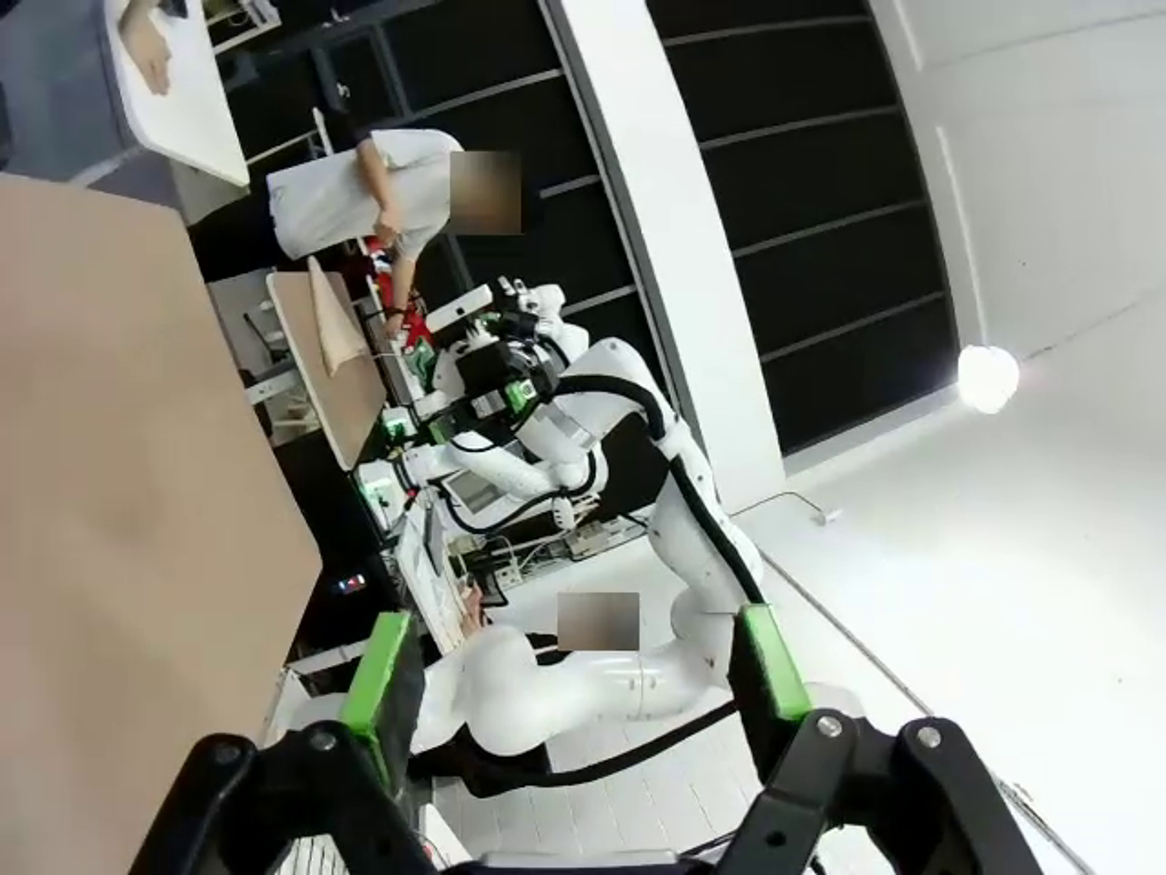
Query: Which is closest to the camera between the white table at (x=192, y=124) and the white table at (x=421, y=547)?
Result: white table at (x=192, y=124)
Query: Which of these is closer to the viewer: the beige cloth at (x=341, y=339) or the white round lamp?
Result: beige cloth
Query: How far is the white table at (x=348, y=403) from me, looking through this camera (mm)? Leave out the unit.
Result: 2014
